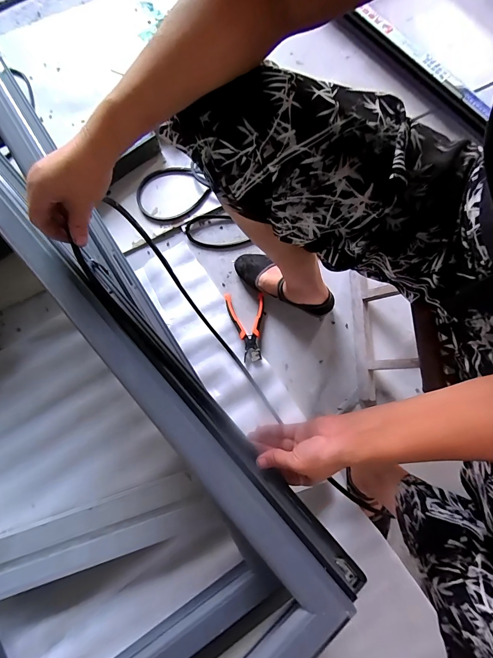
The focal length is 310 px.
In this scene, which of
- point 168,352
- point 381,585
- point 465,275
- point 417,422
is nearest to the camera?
point 417,422

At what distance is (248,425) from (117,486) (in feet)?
0.980

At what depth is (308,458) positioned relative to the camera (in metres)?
0.357

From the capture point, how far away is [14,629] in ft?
1.931

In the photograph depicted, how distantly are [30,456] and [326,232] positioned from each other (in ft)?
2.492

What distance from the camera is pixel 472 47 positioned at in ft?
3.076

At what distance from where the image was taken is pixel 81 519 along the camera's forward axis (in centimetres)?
60.0

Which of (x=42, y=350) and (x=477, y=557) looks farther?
(x=42, y=350)

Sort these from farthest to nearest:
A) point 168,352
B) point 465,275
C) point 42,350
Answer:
point 42,350
point 168,352
point 465,275

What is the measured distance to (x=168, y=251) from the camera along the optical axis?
0.779 m

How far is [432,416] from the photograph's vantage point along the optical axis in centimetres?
31.0

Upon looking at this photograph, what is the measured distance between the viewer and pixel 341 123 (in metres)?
0.323

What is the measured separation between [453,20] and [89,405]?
1.428 m

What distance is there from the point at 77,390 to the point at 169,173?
23.73 inches

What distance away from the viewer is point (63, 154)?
0.316m

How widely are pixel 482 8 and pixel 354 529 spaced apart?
1424 mm

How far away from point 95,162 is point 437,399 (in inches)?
17.36

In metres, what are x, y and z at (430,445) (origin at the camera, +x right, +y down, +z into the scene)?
(0.183, 0.115, 0.305)

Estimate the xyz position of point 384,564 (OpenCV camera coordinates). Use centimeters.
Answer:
(26.6, 45.1, 59.1)

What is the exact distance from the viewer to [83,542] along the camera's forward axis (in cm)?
59.3

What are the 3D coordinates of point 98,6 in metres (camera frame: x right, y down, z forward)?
(-0.478, -1.041, 0.979)

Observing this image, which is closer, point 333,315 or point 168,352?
point 168,352
